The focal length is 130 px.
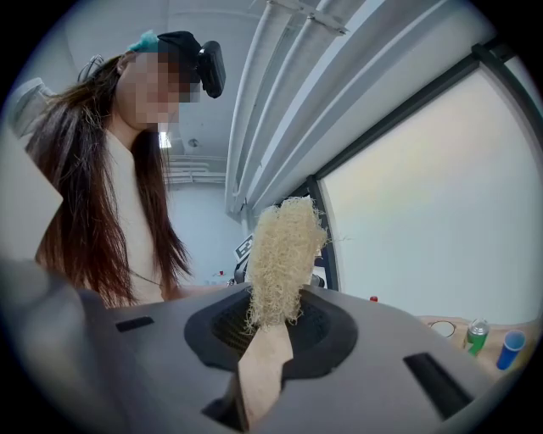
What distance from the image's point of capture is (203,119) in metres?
1.661

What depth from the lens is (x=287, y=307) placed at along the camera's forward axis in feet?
0.264

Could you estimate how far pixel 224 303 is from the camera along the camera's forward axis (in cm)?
6.7

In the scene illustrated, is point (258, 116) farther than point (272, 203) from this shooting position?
No

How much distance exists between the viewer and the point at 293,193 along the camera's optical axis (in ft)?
5.458

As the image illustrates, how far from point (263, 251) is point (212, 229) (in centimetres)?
295.2

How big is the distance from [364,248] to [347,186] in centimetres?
53.0

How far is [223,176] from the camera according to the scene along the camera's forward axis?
2808 millimetres

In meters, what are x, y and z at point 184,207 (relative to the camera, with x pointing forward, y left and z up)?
(2.609, 2.038, 0.261)

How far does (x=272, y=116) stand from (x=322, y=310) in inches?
41.53

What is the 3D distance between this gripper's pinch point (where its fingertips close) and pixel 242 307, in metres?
0.033

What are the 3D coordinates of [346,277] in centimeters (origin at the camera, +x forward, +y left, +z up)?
(102.6, -68.0, -54.6)

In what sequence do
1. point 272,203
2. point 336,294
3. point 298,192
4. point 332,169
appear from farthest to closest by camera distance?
point 272,203
point 298,192
point 332,169
point 336,294

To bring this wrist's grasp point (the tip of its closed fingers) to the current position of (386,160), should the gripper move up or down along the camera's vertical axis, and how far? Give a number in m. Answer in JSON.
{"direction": "up", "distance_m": 0.443}

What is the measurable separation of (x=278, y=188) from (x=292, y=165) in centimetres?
42.2

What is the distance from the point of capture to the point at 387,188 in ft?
2.216

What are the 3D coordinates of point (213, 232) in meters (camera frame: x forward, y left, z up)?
(2.700, 1.329, -0.317)

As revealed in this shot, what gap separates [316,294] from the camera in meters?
0.077

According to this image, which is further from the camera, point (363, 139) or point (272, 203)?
point (272, 203)

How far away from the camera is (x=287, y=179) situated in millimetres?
1322

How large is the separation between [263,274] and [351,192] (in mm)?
1123

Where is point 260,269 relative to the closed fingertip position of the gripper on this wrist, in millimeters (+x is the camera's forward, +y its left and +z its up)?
(-18, 2, 16)

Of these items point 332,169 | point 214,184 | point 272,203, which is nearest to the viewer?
point 332,169

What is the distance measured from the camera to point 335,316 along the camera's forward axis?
5.5 centimetres

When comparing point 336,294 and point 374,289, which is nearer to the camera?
point 336,294

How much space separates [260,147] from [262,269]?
47.29 inches

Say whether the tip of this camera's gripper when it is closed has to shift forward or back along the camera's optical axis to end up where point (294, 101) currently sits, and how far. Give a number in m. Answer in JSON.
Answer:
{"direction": "forward", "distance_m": 0.591}
